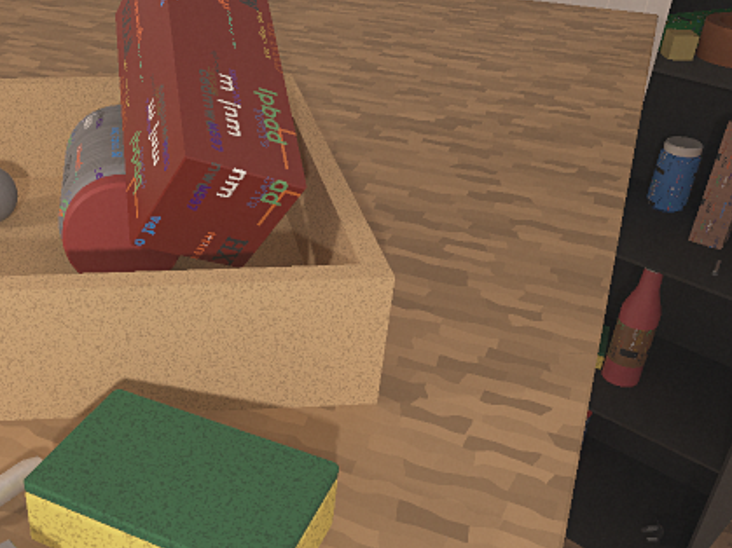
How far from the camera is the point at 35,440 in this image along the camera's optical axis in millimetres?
414

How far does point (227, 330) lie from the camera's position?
428mm

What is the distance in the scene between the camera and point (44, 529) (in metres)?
0.35

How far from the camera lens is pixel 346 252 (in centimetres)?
46.9

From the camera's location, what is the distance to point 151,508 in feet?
1.12

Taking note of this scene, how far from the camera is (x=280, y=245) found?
0.60 meters

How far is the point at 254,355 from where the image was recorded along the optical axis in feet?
1.44

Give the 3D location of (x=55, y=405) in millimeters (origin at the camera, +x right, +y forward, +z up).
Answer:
(-152, 426, -65)

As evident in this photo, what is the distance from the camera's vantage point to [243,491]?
1.166 feet

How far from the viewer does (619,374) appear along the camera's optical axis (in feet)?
5.32
